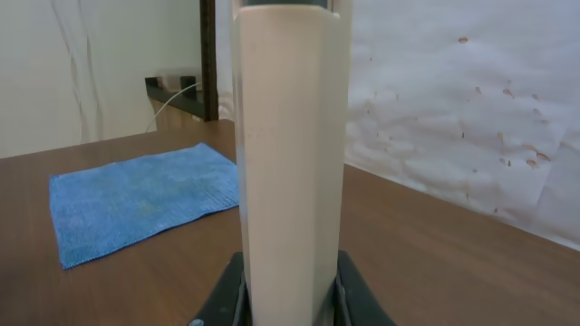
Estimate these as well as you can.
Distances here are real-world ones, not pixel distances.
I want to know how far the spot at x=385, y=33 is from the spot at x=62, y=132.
In the real scene, the spot at x=385, y=33 and the spot at x=62, y=132 are separated by 159.0 cm, point to point.
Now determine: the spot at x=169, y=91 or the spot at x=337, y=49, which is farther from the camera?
In this photo, of the spot at x=169, y=91 and the spot at x=337, y=49, the more distant one is the spot at x=169, y=91.
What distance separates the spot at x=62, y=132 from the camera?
The distance from the camera to the spot at x=62, y=132 is 144.8 cm.
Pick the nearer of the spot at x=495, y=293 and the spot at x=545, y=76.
Of the spot at x=545, y=76 and the spot at x=495, y=293, the one nearer the lens is the spot at x=495, y=293.
